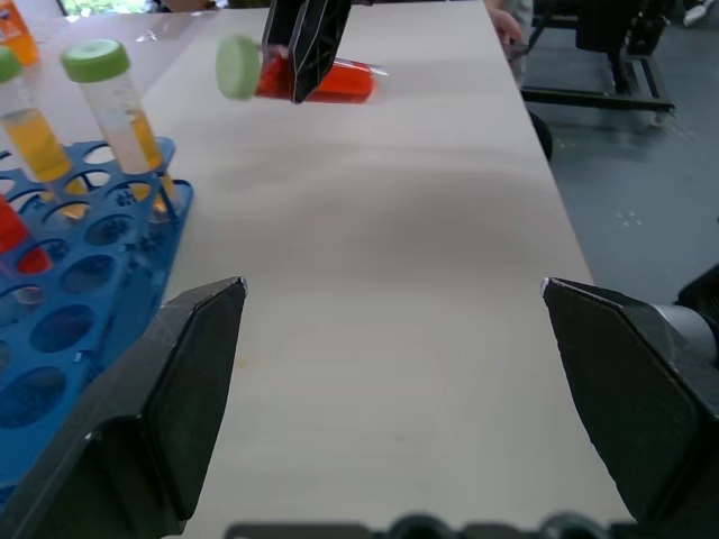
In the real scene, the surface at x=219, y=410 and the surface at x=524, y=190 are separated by 30.5 centimeters, point to point.
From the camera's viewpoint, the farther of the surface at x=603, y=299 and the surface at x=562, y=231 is the surface at x=562, y=231.
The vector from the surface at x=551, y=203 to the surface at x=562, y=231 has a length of 3.1 centimeters.
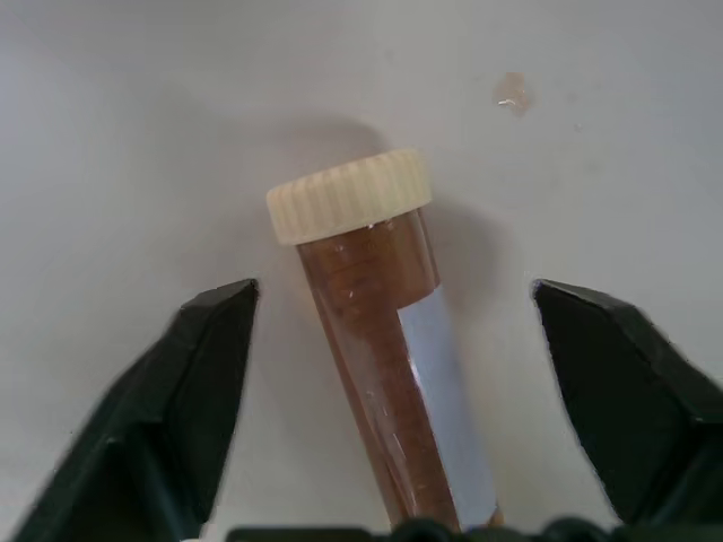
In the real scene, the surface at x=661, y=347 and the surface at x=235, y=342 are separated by 7.5 centimeters, point to point.
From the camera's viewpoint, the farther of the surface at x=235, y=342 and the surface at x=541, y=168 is the surface at x=541, y=168.
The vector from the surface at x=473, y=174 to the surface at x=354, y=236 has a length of 4.5 centimeters.
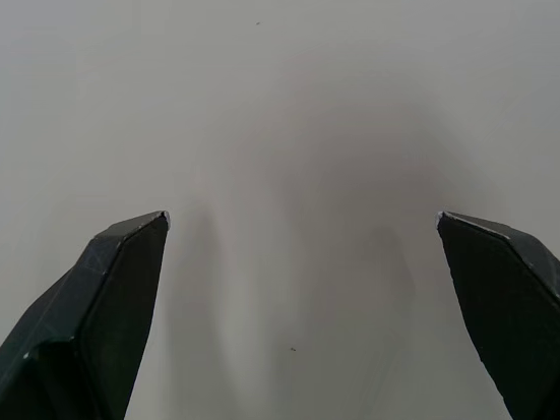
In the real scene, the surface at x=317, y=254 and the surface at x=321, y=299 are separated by 1.4 centimeters, point to point.
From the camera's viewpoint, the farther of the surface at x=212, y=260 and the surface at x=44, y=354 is the surface at x=212, y=260.
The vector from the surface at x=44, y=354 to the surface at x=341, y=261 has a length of 8.2 centimeters.
